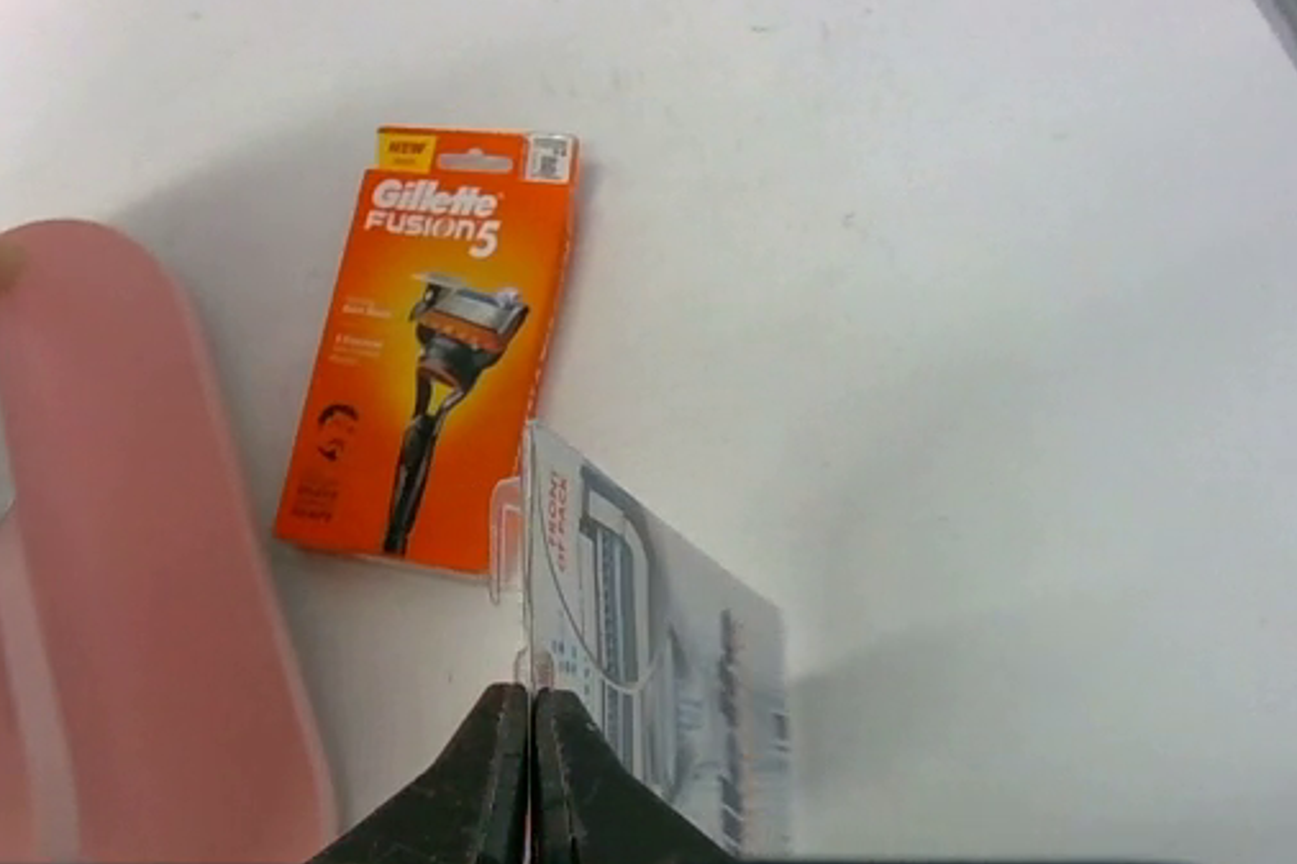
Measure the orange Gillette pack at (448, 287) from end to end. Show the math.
Real span ≈ 19.4 cm
Edge pixels: (381, 554), (487, 132)
Apparent span = √((487 − 381)² + (554 − 132)²) = 435 px
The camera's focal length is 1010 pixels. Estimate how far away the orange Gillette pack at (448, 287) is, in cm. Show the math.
Depth = focal length × real span / apparent span = 1010 × 19.4 / 435 = 45.0 cm
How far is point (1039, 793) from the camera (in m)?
0.365
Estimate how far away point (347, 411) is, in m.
0.435
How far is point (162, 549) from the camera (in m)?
0.441
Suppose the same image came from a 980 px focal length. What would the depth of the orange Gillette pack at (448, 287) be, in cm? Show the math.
Depth = focal length × real span / apparent span = 980 × 19.4 / 435 = 43.7 cm
